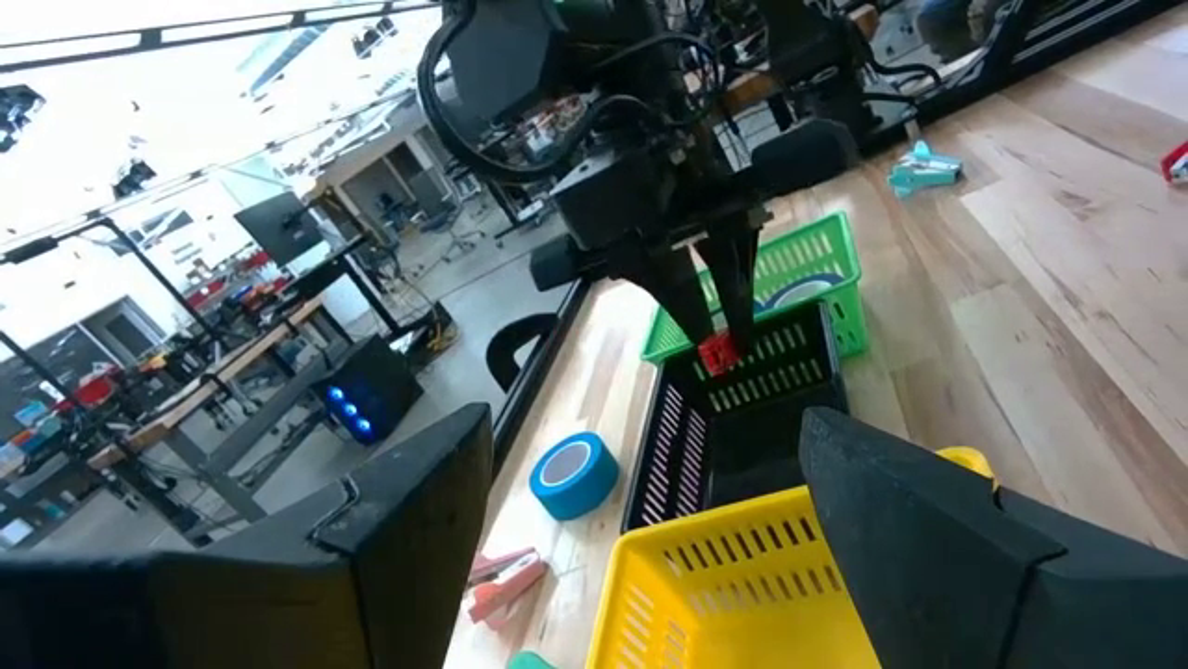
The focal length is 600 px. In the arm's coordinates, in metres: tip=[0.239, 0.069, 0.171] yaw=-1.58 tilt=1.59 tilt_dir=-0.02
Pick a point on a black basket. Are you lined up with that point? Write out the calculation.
Black basket: at (745, 419)
Where the gripper would land if it went straight down: below the picture
Error right in the picture ≈ 0.010 m
Error up in the picture ≈ 0.259 m
Picture right, in the arm's axes = (cos(yaw), sin(yaw)) = (cos(-1.58), sin(-1.58)) = (-0.009, -1.000)
Picture up, in the arm's axes = (-sin(yaw), cos(yaw)) = (1.000, -0.009)
Move = error right * picture right + error up * picture up = 0.010 * (-0.009, -1.000) + 0.259 * (1.000, -0.009) = (0.259, -0.012) m
New position = tip + move = (0.239, 0.069) + (0.259, -0.012) = (0.498, 0.057) m
Distance to move = sqrt(0.259^2 + (-0.012)^2) = 0.259 m
Lined up (within 0.02 m)? 0.259 >= 0.02, so no
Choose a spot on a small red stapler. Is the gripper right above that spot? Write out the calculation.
Small red stapler: at (717, 350)
Where the gripper would land if it went straight down: below the picture
Error right in the picture ≈ 0.016 m
Error up in the picture ≈ 0.226 m
Picture right, in the arm's axes = (cos(yaw), sin(yaw)) = (cos(-1.58), sin(-1.58)) = (-0.009, -1.000)
Picture up, in the arm's axes = (-sin(yaw), cos(yaw)) = (1.000, -0.009)
Move = error right * picture right + error up * picture up = 0.016 * (-0.009, -1.000) + 0.226 * (1.000, -0.009) = (0.226, -0.018) m
New position = tip + move = (0.239, 0.069) + (0.226, -0.018) = (0.465, 0.051) m
Distance to move = sqrt(0.226^2 + (-0.018)^2) = 0.227 m
Lined up (within 0.02 m)? 0.227 >= 0.02, so no
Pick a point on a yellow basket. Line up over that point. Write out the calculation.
Yellow basket: at (745, 577)
Where the gripper would land if it went straight down: below the picture
Error right in the picture ≈ -0.021 m
Error up in the picture ≈ 0.121 m
Picture right, in the arm's axes = (cos(yaw), sin(yaw)) = (cos(-1.58), sin(-1.58)) = (-0.009, -1.000)
Picture up, in the arm's axes = (-sin(yaw), cos(yaw)) = (1.000, -0.009)
Move = error right * picture right + error up * picture up = -0.021 * (-0.009, -1.000) + 0.121 * (1.000, -0.009) = (0.121, 0.020) m
New position = tip + move = (0.239, 0.069) + (0.121, 0.020) = (0.360, 0.089) m
Distance to move = sqrt(0.121^2 + 0.020^2) = 0.123 m
Already lined up (within 0.02 m)? 0.123 >= 0.02, so no
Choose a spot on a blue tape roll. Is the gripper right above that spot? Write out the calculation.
Blue tape roll: at (570, 472)
Where the gripper would land if it went straight down: below the picture
Error right in the picture ≈ -0.112 m
Error up in the picture ≈ 0.268 m
Picture right, in the arm's axes = (cos(yaw), sin(yaw)) = (cos(-1.58), sin(-1.58)) = (-0.009, -1.000)
Picture up, in the arm's axes = (-sin(yaw), cos(yaw)) = (1.000, -0.009)
Move = error right * picture right + error up * picture up = -0.112 * (-0.009, -1.000) + 0.268 * (1.000, -0.009) = (0.269, 0.110) m
New position = tip + move = (0.239, 0.069) + (0.269, 0.110) = (0.508, 0.179) m
Distance to move = sqrt(0.269^2 + 0.110^2) = 0.291 m
Lined up (within 0.02 m)? 0.291 >= 0.02, so no
